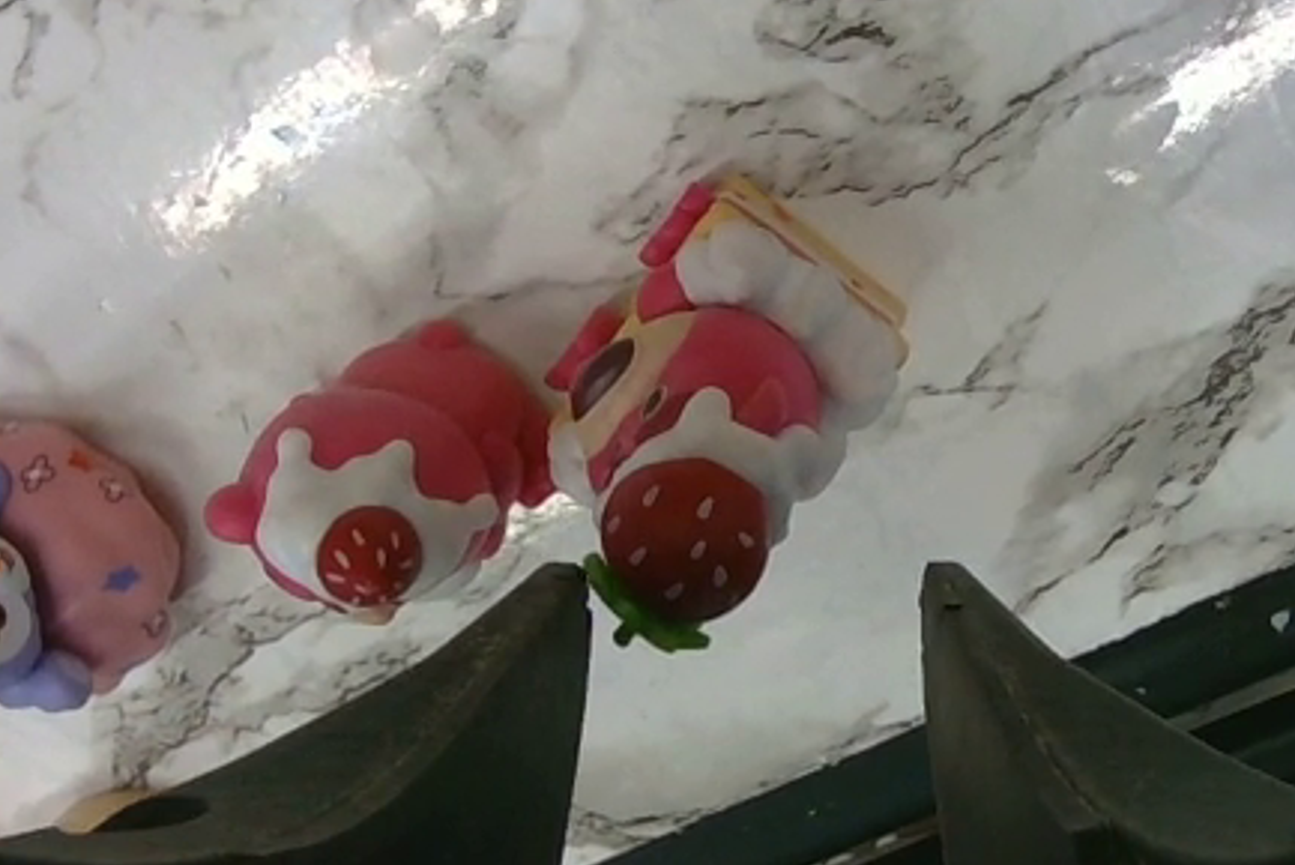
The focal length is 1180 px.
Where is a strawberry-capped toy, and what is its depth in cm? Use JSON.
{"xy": [384, 480], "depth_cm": 15.9}
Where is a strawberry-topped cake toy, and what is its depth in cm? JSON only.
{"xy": [710, 411], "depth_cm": 14.4}
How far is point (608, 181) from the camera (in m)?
0.191
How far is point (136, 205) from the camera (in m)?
0.200
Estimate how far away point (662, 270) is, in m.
0.168
